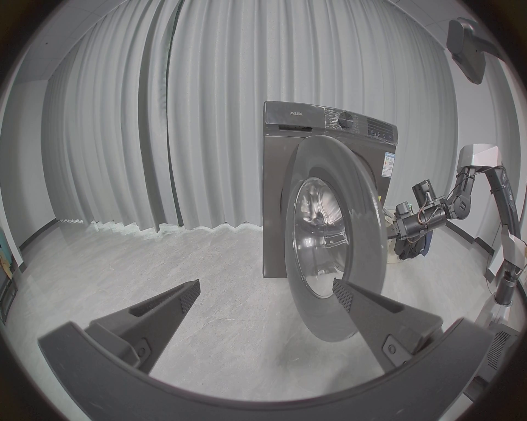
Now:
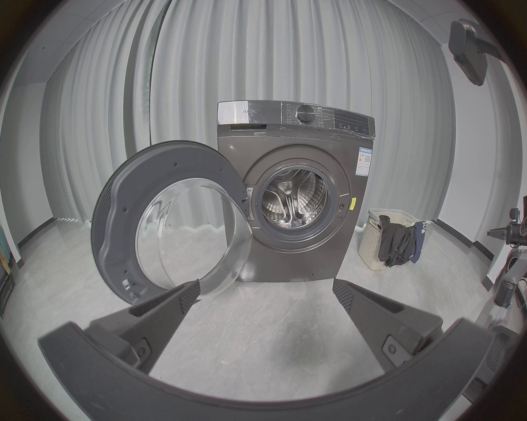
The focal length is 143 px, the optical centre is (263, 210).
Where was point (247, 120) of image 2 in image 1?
[295, 122]
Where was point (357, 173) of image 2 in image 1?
[383, 174]
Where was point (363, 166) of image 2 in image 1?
[387, 168]
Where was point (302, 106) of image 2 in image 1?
[343, 113]
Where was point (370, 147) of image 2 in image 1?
[394, 152]
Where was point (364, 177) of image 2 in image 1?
[388, 178]
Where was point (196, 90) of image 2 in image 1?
[218, 87]
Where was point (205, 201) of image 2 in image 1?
[225, 200]
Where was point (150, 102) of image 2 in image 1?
[167, 97]
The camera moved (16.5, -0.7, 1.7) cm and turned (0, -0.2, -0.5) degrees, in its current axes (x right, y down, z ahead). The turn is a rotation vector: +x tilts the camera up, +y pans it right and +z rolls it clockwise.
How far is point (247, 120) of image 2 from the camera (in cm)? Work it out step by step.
Match in image 1: (295, 122)
Lens distortion: too large to triangulate
Estimated depth: about 41.5 cm
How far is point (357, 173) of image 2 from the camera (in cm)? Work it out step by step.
Match in image 1: (383, 174)
Lens distortion: too large to triangulate
Estimated depth: about 48.9 cm
